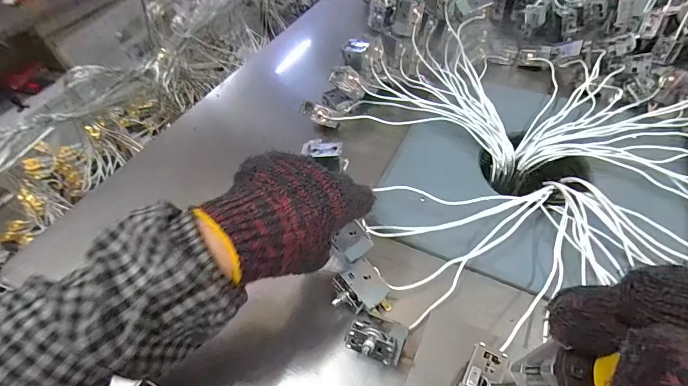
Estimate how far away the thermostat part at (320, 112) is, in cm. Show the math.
Edges: (301, 107), (339, 122)
Real span: about 5.6 cm
Span in pixels = sqrt((339 - 301)^2 + (122 - 107)^2) = 41 px
Focal length: about 360 px
Distance = focal length * real span / span in pixels = 360 * 5.6 / 41 = 49.2 cm
